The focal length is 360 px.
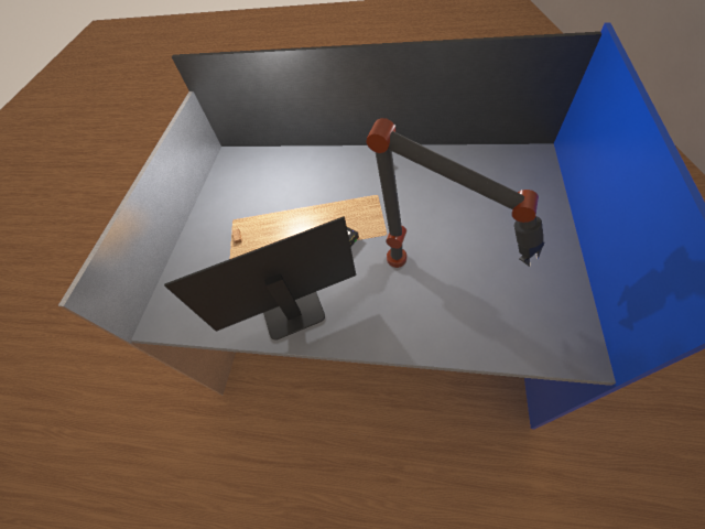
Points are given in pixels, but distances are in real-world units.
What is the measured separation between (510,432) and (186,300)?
5.622 feet

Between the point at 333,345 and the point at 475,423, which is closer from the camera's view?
the point at 333,345

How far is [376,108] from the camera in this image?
1.674 meters

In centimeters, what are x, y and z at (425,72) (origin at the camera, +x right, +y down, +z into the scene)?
(30.8, -80.9, 150.2)

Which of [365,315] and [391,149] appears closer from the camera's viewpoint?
[391,149]

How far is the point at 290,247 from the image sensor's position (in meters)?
1.072

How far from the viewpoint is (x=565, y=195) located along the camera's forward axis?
60.74 inches

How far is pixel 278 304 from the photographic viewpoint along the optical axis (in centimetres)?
129.5

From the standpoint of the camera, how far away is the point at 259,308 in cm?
126.6

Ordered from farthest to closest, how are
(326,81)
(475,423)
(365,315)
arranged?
(475,423)
(326,81)
(365,315)

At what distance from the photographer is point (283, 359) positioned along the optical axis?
220.4cm

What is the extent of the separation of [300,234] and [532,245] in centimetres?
69.1

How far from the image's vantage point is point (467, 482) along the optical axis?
5.780ft

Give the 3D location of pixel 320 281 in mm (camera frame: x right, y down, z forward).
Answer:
(-116, 61, 1280)

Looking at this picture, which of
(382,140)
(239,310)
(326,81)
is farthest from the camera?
(326,81)

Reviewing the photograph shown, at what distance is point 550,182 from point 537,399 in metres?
1.059

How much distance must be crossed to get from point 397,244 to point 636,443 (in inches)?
64.46

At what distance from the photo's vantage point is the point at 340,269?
126.9 cm

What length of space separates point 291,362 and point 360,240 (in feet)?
3.424

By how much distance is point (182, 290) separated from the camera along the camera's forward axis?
40.98 inches

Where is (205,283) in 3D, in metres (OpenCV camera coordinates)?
(-0.435, 0.057, 1.056)

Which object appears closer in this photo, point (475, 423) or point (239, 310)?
point (239, 310)

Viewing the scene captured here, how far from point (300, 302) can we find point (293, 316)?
68mm
